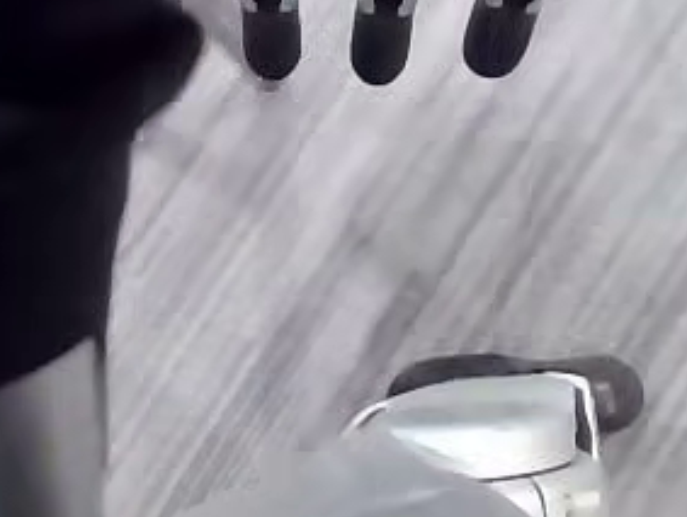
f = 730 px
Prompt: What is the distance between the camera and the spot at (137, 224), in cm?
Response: Close to 71 cm.

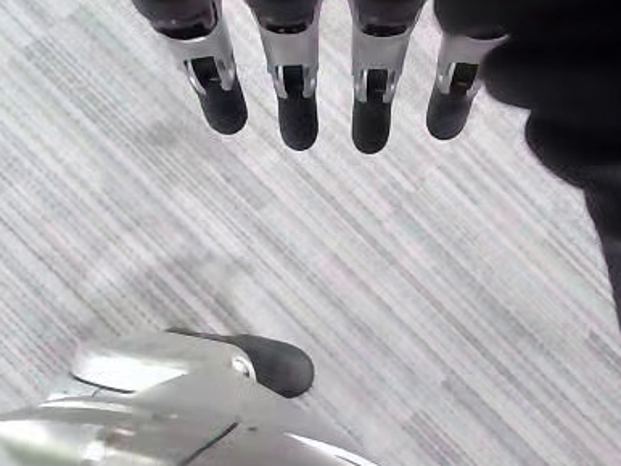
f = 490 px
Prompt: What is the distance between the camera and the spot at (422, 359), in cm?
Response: Close to 57 cm.

